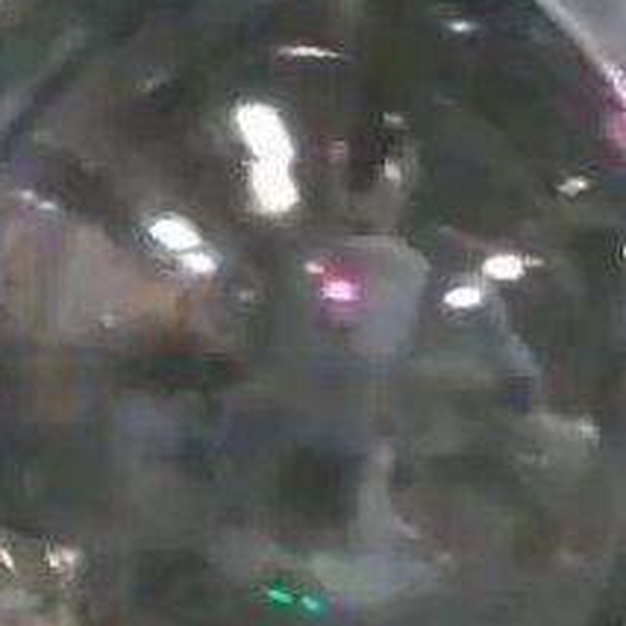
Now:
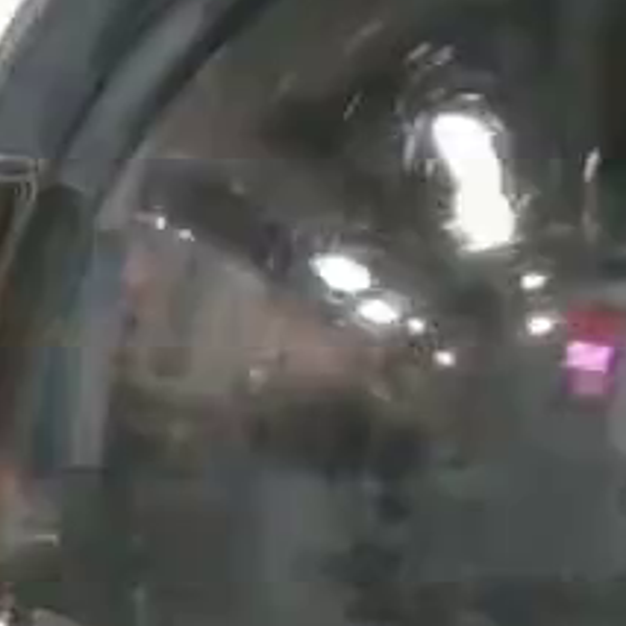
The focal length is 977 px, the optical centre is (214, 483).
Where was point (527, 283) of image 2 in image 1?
[298, 239]
